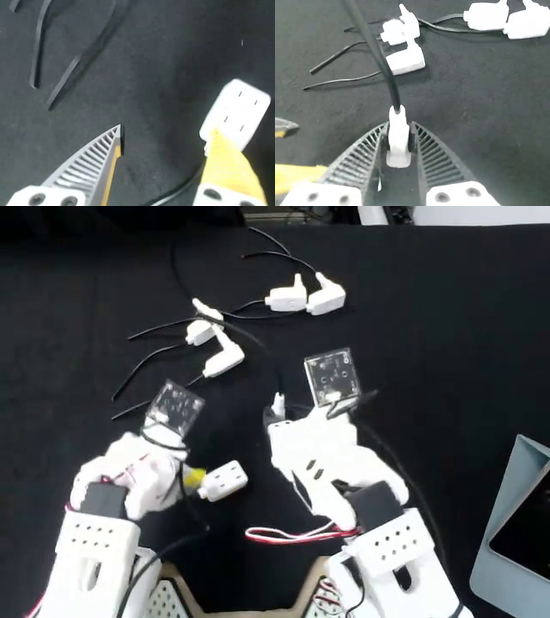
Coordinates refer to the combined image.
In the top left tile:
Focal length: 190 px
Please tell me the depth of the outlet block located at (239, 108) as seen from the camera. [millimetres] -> It's roughly 130 mm from the lens.
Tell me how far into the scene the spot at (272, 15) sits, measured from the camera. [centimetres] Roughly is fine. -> It's about 16 cm away.
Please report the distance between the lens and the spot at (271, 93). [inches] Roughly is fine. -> It's 6 in away.
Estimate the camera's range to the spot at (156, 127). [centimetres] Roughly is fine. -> About 17 cm from the camera.
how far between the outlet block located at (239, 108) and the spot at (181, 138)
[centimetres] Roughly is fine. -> Around 5 cm.
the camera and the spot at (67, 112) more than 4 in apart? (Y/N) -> Y
